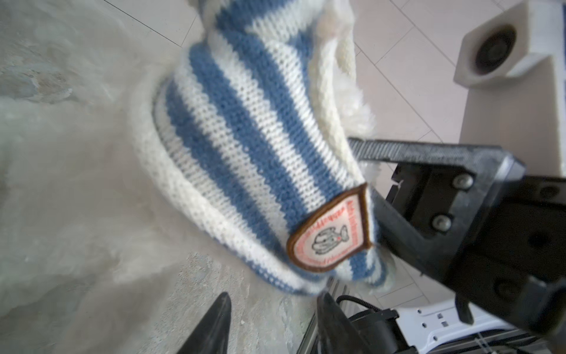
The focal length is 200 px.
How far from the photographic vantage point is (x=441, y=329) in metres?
0.301

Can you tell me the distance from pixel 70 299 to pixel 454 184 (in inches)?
12.45

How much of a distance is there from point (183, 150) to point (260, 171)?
2.5 centimetres

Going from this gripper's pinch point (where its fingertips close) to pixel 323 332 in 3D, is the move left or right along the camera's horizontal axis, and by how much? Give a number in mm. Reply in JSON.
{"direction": "right", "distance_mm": 21}

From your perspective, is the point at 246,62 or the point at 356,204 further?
the point at 356,204

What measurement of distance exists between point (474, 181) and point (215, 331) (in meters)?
0.128

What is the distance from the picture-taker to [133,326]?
211 millimetres

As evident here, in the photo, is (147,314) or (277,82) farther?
(147,314)

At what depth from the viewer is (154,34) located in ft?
1.651

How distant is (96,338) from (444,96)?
2.590ft

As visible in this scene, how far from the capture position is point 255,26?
0.055 m

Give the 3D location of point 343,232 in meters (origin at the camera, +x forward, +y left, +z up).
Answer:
(0.081, -0.029, -0.017)

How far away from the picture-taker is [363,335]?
32.6cm

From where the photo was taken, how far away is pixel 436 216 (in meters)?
0.099

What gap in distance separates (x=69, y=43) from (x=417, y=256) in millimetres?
603

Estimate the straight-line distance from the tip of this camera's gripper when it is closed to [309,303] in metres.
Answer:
0.406

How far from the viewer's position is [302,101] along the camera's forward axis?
0.063m

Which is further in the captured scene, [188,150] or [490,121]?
[490,121]

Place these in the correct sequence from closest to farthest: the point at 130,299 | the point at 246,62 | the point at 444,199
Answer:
the point at 246,62 → the point at 444,199 → the point at 130,299

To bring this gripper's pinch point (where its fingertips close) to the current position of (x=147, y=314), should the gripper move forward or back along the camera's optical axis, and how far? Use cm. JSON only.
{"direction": "forward", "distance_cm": 13.2}

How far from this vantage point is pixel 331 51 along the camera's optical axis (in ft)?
0.209

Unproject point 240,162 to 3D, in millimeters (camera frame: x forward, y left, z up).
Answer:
(64, 11, 7)

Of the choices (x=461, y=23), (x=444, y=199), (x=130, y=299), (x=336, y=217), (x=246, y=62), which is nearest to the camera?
(x=246, y=62)

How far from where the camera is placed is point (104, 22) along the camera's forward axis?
0.433 metres

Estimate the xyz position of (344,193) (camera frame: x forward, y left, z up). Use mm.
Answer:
(77, -28, -2)

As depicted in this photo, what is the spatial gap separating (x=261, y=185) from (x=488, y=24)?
15.9 cm

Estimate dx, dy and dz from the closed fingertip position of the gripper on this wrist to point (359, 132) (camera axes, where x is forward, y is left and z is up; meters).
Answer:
(0.002, -0.043, 0.076)
